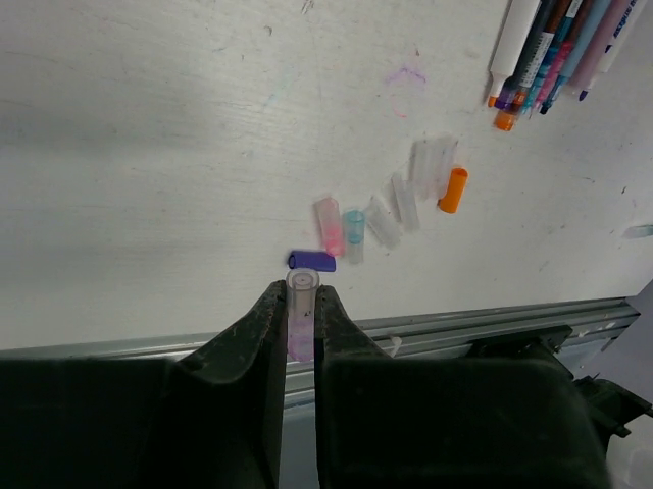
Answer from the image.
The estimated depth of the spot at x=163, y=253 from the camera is 22 cm.
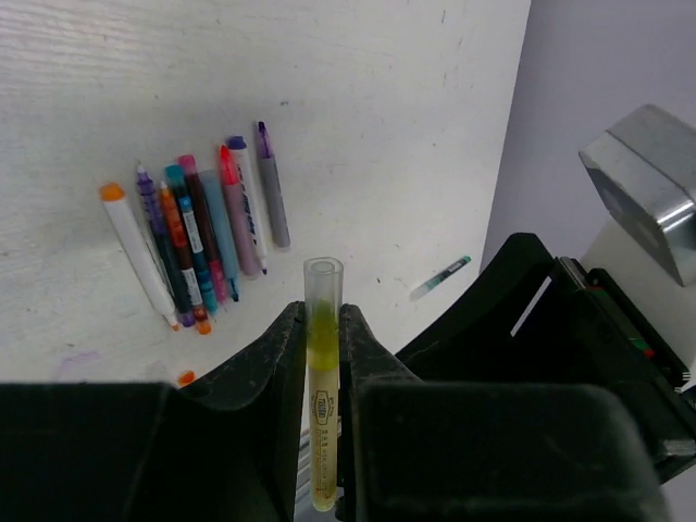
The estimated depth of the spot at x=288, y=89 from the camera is 32 cm.
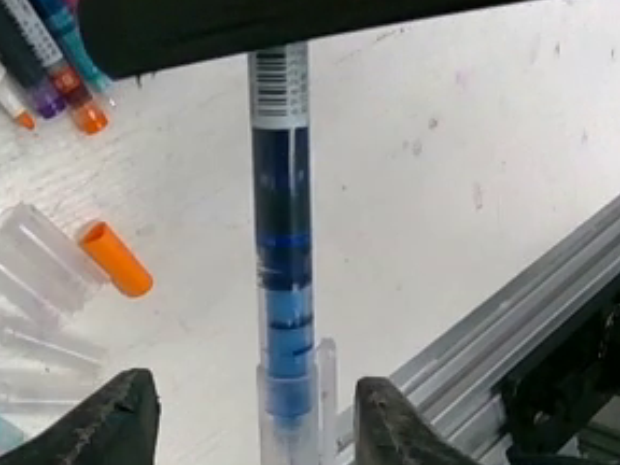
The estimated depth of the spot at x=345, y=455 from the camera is 42 cm.
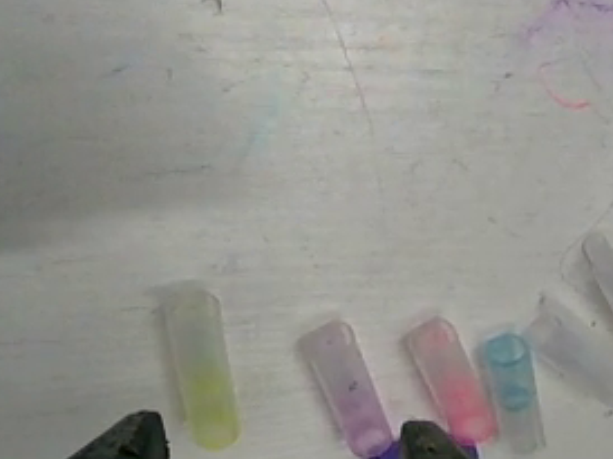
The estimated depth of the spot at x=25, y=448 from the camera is 21 cm.
